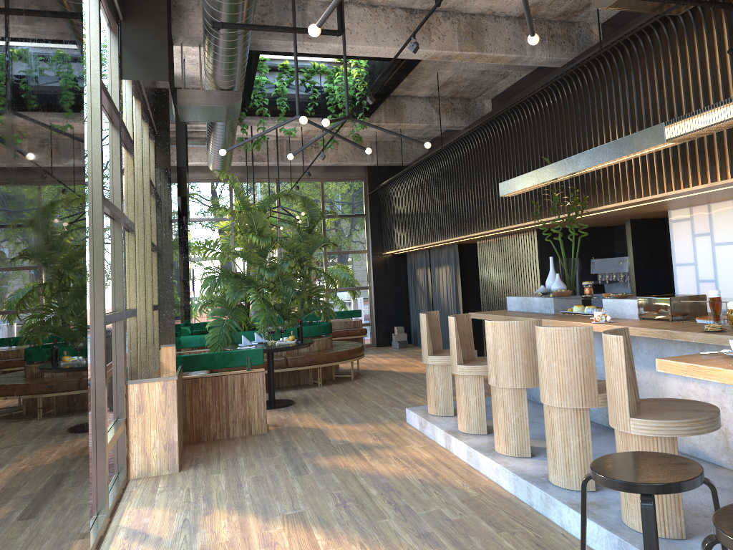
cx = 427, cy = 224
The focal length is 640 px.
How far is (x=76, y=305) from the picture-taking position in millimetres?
1479

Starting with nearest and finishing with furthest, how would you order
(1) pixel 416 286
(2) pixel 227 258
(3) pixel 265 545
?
(3) pixel 265 545, (2) pixel 227 258, (1) pixel 416 286

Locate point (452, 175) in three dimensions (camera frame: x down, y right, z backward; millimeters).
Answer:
(-779, 394, -10095)

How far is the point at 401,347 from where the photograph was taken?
13.4 meters

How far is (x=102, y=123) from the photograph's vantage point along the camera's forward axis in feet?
14.3

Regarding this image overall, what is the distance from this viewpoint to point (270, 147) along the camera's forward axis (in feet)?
42.6

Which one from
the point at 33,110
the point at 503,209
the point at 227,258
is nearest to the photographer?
the point at 33,110

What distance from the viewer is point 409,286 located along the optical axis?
14.0 m

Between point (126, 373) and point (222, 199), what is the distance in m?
8.68

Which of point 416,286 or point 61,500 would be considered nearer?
point 61,500

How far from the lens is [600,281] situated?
26.8 ft

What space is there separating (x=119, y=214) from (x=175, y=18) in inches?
89.3

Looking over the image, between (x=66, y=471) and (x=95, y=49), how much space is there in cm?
379

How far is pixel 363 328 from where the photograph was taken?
1348 cm

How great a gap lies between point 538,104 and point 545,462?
14.0 feet

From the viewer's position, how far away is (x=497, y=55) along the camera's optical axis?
7.36 meters

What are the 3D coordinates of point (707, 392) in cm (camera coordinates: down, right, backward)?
(111, 185, -419)

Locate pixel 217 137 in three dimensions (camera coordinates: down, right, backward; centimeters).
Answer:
(-117, -284, -858)

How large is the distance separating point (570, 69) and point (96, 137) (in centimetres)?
440

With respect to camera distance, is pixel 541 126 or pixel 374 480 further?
pixel 541 126

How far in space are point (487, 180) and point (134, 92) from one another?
4816 mm

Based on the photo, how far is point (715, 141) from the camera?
4.92 metres
